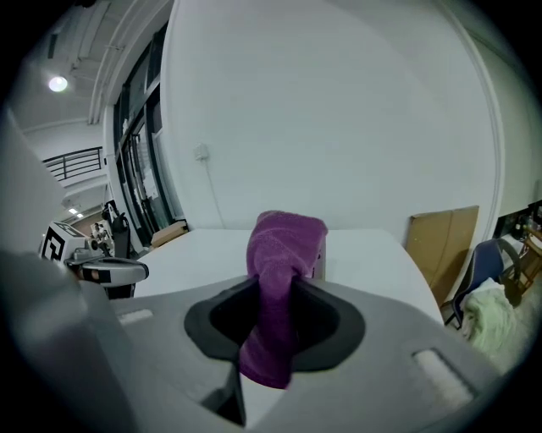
how far away is the point at (309, 101) from the camera in this shot
Looks like 44.8 cm.
Ranking the cloth @ (276, 280) and the point at (262, 95) by distance from the camera, which comes out farther?
Looks like the point at (262, 95).
Out of the point at (237, 143) and the point at (304, 113), which one is the farther away?
The farther one is the point at (237, 143).
Estimate the camera's range to the point at (365, 134).
Close to 42.2 cm.
What's the range from the camera to the point at (378, 220)?
I'd say 51.4 cm.
Estimate the camera's range to the point at (353, 279).
About 23.5 cm from the camera.
Using depth, how far is the cloth @ (276, 280) from the point at (365, 134)?
Around 64.3 cm.
